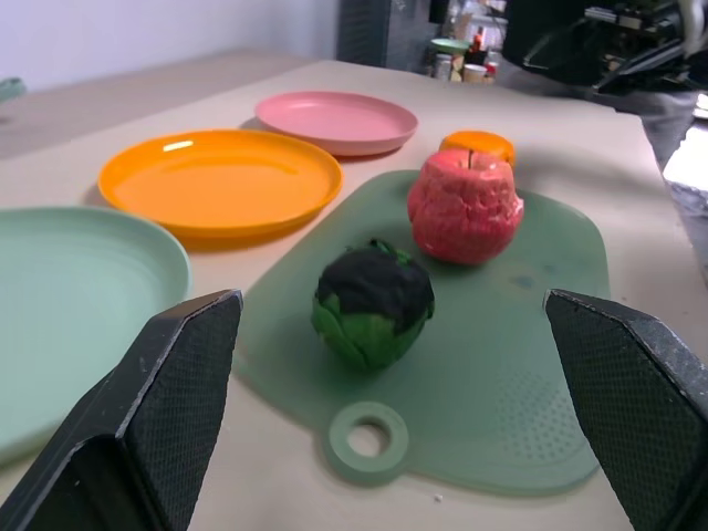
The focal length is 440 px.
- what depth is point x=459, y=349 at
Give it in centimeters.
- 23.6 centimeters.
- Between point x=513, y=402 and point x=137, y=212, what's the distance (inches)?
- It's about 11.2 inches.
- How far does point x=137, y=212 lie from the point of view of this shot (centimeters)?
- 32.2 centimeters.
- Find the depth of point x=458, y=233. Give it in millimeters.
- 270 millimeters from the camera.
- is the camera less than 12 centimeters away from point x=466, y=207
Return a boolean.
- False
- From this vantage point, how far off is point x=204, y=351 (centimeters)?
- Estimated at 7.9 centimeters.
